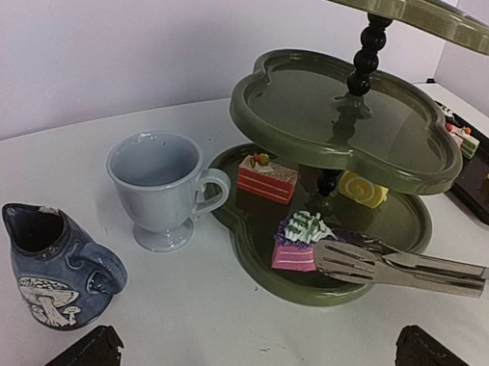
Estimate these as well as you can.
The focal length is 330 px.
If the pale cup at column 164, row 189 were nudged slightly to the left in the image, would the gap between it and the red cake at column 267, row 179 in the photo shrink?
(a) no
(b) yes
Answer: (a)
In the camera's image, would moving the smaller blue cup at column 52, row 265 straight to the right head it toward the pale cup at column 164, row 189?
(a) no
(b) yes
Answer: (b)
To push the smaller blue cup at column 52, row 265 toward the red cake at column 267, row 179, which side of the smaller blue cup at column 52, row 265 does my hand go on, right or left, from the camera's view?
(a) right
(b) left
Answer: (b)
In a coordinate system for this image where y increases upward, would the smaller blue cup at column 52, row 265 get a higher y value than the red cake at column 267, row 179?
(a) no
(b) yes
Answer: (a)
